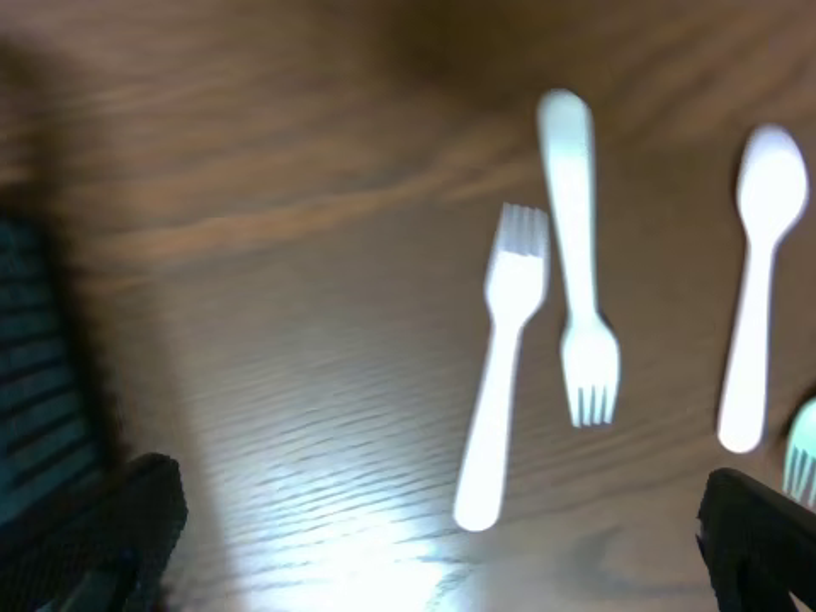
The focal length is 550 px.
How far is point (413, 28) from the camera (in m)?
0.255
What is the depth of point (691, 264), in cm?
27.1
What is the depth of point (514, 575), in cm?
28.0
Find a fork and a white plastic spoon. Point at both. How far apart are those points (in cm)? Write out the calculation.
Fork: at (515, 288), depth: about 26.1 cm
White plastic spoon: at (772, 184), depth: about 26.1 cm
Offset in the image plane: about 13.3 cm
Depth offset = 26.1 - 26.1 = 0.0 cm
Distance = sqrt(offset in the image plane^2 + depth offset^2) = sqrt(13.3^2 + 0.0^2) = 13.3 cm
